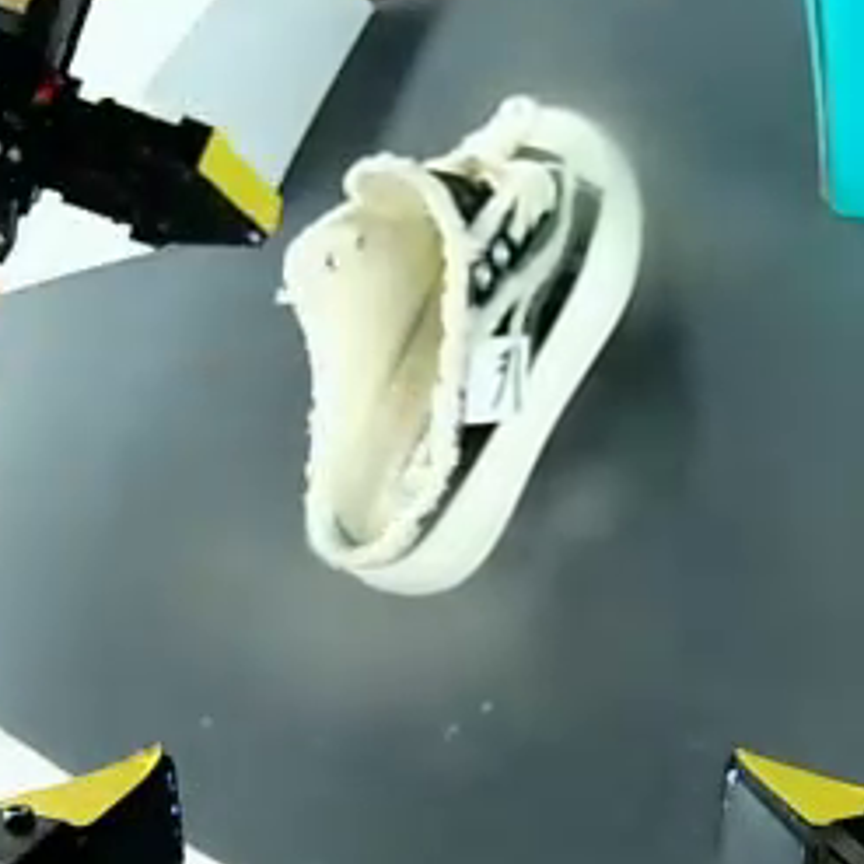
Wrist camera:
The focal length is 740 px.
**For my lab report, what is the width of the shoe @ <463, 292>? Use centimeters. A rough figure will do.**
14 cm

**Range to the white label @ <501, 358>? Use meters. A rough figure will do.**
0.29 m

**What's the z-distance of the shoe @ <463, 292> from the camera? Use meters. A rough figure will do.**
0.26 m

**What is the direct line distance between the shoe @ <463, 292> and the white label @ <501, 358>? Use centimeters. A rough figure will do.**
4 cm

